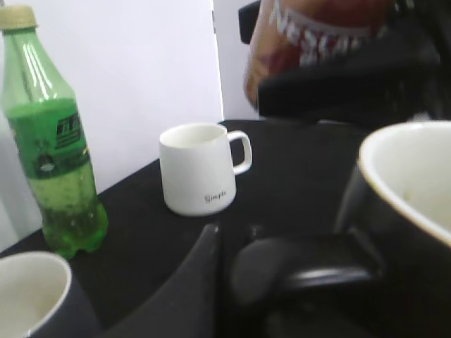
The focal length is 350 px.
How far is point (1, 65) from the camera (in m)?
0.37
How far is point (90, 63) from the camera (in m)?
0.46
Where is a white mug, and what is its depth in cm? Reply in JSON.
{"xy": [201, 169], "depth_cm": 39.4}
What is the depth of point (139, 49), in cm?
54.0
